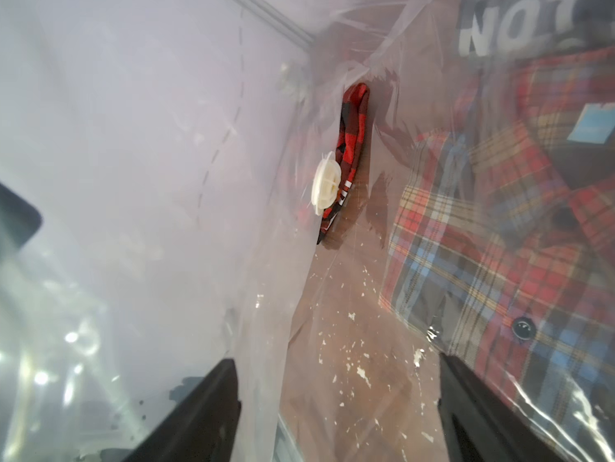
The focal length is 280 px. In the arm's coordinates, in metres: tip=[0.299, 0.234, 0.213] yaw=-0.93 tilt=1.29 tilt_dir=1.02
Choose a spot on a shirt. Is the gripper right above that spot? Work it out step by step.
Shirt: pixel (547, 271)
Spot straight below the gripper: (539, 405)
Gap right in the picture: about 0.040 m
Gap up in the picture: about 0.077 m
Picture right, in the arm's axes = (cos(yaw), sin(yaw)) = (cos(-0.93), sin(-0.93)) = (0.598, -0.802)
Picture up, in the arm's axes = (-sin(yaw), cos(yaw)) = (0.802, 0.598)
Move = gap right * picture right + gap up * picture up = 0.040 * (0.598, -0.802) + 0.077 * (0.802, 0.598) = (0.086, 0.014) m
Target = tip + move = (0.299, 0.234) + (0.086, 0.014) = (0.385, 0.248) m
Distance to move = sqrt(0.086^2 + 0.014^2) = 0.087 m
Lined up (within 0.02 m)? 0.087 >= 0.02, so no
